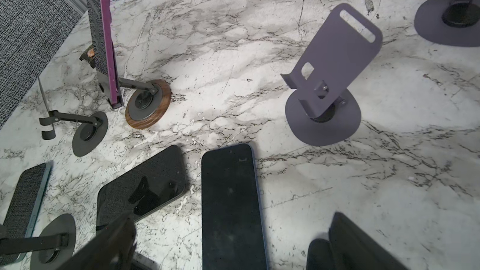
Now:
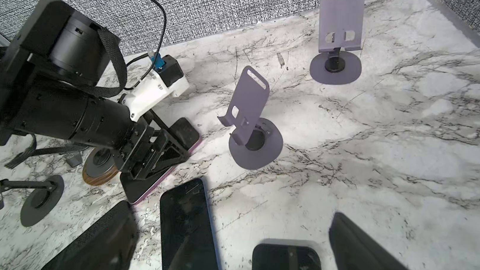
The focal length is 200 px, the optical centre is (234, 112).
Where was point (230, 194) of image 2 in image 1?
[283, 169]
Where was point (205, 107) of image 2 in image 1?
[258, 59]
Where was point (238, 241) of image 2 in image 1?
[290, 226]
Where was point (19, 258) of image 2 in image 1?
[73, 184]
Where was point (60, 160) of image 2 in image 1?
[104, 97]
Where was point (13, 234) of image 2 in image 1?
[67, 160]
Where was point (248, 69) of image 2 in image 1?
[343, 9]
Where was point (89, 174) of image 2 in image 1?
[132, 117]
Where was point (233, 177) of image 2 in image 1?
[288, 149]
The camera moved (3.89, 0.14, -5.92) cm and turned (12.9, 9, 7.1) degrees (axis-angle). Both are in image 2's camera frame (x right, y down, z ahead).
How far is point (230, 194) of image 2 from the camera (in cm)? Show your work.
Match in image 1: (283, 169)
Lens distortion: small, but non-square pixels can throw off triangulation
Depth by eye ≈ 28.6 cm
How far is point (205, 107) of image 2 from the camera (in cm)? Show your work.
Match in image 1: (258, 59)
Lens distortion: small
Corrected for the turn = (258, 59) rotated by (-12.9, -9, -7.1) degrees = (222, 105)
Disparity in x = 222 - 205 = 17 px
Pixels from centre = 222 - 234 = -12 px
Depth = (focal length · move right - pixels from centre · move ahead) / disparity = (200 · 3.89 - (-12) · (-5.92)) / 17 = (778 - 71.04) / 17 = 706.96 / 17 = 41.6 cm
